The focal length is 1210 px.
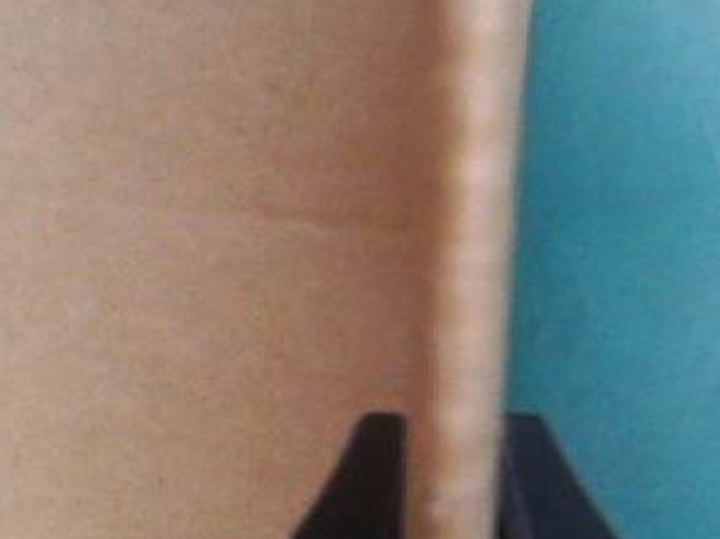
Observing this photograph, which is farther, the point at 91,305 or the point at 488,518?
the point at 91,305

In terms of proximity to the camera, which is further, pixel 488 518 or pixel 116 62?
pixel 116 62

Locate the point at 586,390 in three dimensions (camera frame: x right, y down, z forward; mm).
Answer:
(35, 19, 187)

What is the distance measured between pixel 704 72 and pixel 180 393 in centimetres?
9.4

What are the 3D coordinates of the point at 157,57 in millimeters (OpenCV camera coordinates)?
(-29, -31, 176)

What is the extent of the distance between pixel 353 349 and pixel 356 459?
3.07 inches

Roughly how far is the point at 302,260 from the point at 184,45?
0.119 ft

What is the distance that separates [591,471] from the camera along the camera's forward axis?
192mm

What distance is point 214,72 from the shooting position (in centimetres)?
17.6

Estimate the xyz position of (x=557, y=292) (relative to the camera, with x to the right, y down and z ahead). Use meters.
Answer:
(0.030, 0.004, 0.183)

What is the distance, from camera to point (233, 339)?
0.190 meters

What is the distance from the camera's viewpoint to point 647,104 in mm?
171

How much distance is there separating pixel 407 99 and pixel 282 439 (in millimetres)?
59

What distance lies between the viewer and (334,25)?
0.558 feet

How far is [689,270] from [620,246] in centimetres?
1.1

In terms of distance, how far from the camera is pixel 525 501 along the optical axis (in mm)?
100

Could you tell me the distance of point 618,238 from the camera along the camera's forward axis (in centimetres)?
17.9

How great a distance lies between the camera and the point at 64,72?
180 mm

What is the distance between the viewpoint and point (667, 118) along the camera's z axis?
0.171 m

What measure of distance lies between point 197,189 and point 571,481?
0.094m

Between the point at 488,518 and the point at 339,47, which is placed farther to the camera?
the point at 339,47
